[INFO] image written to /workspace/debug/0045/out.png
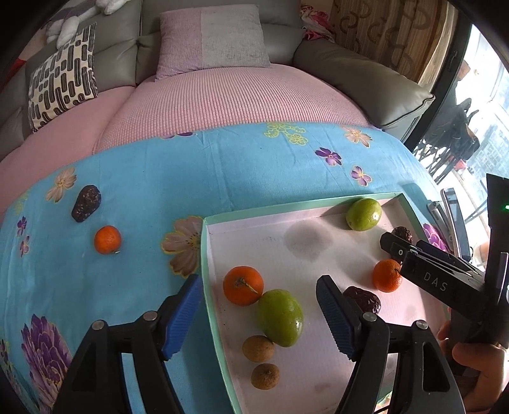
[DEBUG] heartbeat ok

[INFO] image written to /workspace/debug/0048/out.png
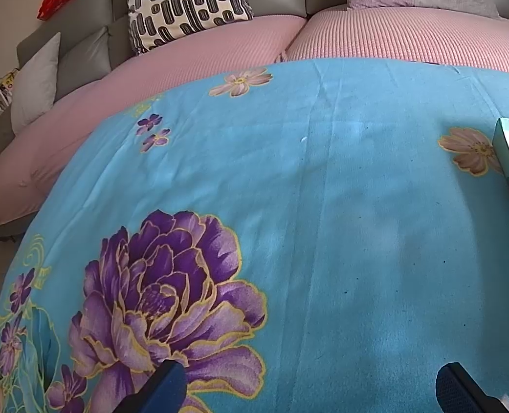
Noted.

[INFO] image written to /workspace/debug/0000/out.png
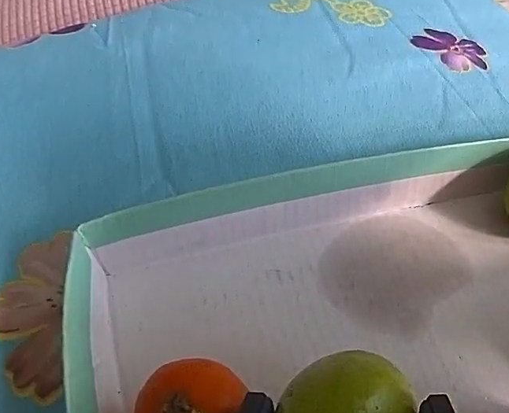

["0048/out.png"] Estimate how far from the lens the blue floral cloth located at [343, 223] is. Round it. approx. 19cm
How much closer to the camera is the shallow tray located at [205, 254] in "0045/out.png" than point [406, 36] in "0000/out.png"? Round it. 11cm
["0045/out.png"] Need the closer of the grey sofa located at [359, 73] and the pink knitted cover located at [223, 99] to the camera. the pink knitted cover
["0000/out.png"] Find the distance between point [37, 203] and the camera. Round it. approx. 21cm
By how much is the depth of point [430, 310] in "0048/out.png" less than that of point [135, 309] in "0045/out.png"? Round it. 2cm
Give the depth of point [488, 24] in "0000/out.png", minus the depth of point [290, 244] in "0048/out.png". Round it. 10cm
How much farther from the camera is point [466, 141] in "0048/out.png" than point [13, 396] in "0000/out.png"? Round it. 6cm
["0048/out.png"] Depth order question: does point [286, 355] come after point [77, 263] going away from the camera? nope
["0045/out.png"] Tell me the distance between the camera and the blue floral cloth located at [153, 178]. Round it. approx. 24cm
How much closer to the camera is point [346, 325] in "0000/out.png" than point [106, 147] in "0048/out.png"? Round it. 23cm
